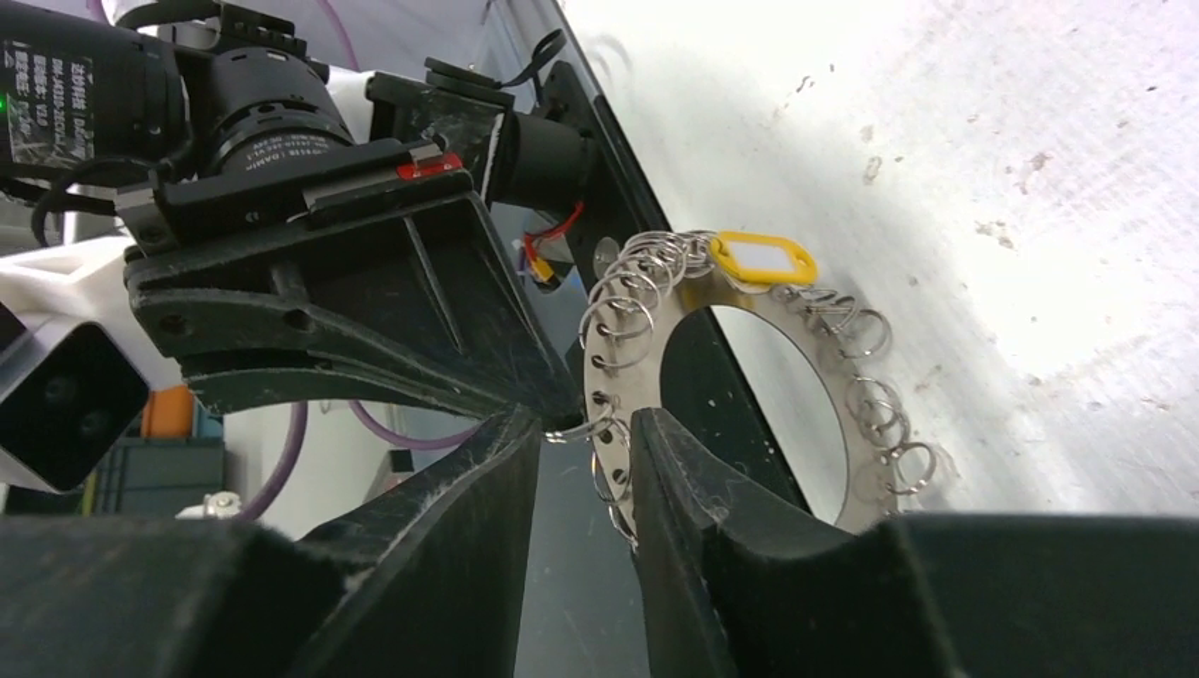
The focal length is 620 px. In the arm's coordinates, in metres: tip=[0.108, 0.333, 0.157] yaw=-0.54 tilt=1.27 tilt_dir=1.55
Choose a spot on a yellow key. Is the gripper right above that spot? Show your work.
Yellow key: at (764, 260)
Going straight down, the gripper lands at: (928, 408)
Offset right in the image ≈ -0.014 m
Offset up in the image ≈ 0.051 m
Image right, in the arm's axes = (cos(yaw), sin(yaw)) = (cos(-0.54), sin(-0.54)) = (0.858, -0.514)
Image up, in the arm's axes = (-sin(yaw), cos(yaw)) = (0.514, 0.858)
Move = offset right * image right + offset up * image up = -0.014 * (0.858, -0.514) + 0.051 * (0.514, 0.858) = (0.014, 0.051) m
Target = tip + move = (0.108, 0.333) + (0.014, 0.051) = (0.122, 0.384) m
Distance to move = sqrt(0.014^2 + 0.051^2) = 0.053 m
Lined up (within 0.02 m)? 0.053 >= 0.02, so no
